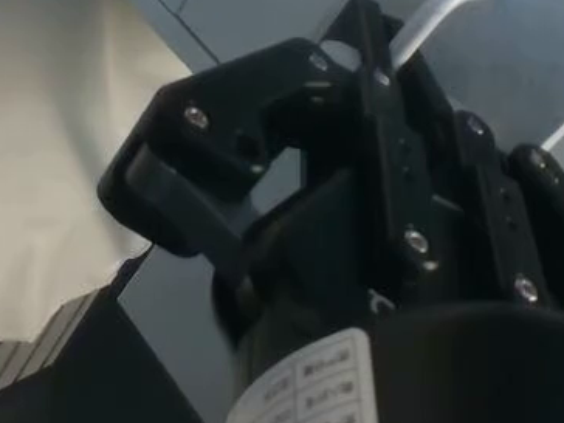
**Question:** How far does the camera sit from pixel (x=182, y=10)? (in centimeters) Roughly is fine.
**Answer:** 53 centimeters

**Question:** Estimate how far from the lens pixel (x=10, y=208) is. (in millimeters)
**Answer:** 787 millimeters

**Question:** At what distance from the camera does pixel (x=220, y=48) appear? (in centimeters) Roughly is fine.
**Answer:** 52 centimeters

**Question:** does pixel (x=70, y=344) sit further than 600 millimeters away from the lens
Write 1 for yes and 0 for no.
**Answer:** 1

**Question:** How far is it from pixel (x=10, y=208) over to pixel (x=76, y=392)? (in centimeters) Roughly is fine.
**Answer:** 47 centimeters

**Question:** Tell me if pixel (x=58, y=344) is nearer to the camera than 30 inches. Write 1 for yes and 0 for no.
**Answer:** 0

